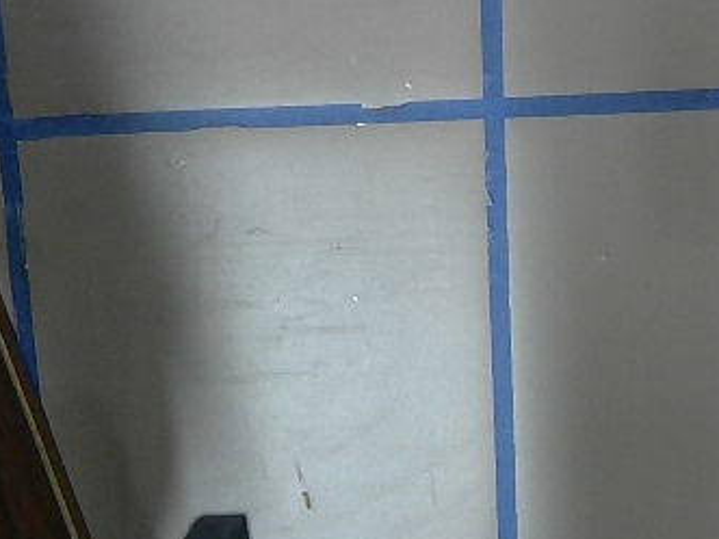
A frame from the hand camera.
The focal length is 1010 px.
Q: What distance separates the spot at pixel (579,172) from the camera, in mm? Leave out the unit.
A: 480
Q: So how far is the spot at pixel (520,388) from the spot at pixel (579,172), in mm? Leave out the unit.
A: 111
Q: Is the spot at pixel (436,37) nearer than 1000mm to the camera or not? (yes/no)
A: yes
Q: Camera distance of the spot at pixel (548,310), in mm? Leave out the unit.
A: 492
